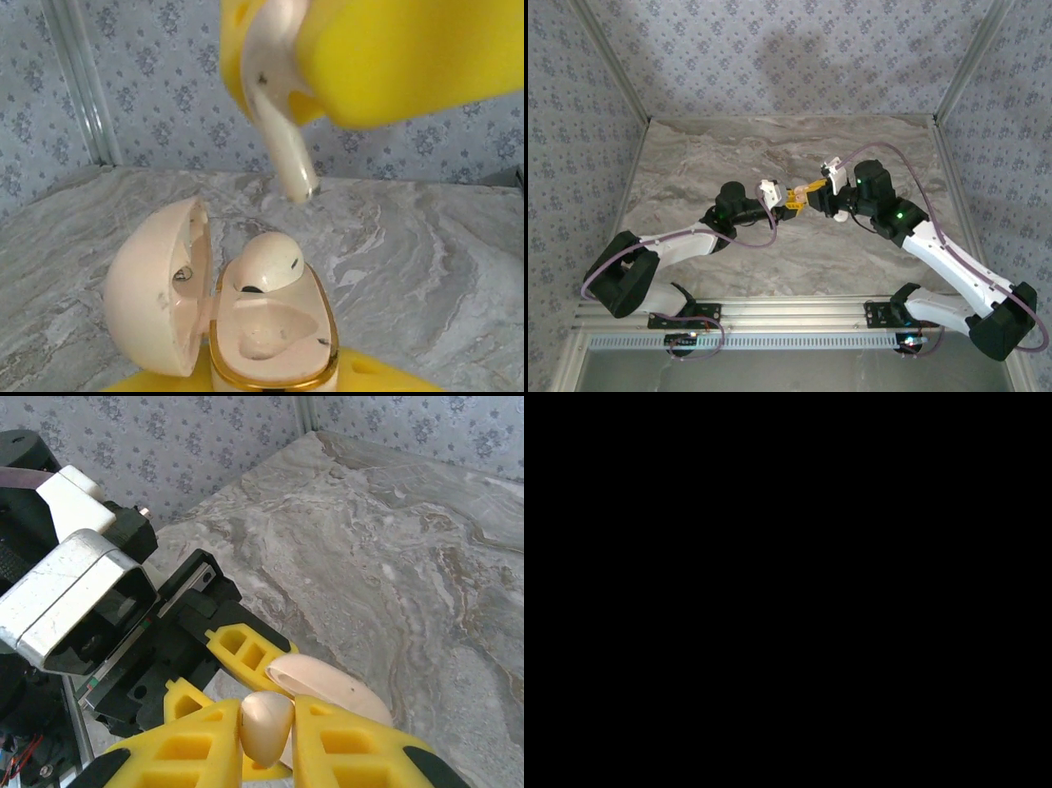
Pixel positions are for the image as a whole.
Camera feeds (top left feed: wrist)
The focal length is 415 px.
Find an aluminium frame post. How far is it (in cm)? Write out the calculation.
Pixel: (82, 71)
Edges: (61, 70), (93, 60)
Apparent size = √((93 − 61)² + (70 − 60)²) = 34 px
Real size ≈ 5.7 cm
Distance from the camera = focal length × real size ÷ apparent size = 415 × 5.7 ÷ 34 = 69.6 cm
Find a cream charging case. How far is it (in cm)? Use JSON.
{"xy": [272, 387], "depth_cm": 6.0}
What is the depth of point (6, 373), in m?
0.359
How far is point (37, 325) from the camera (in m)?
0.407
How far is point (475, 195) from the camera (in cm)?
55.2
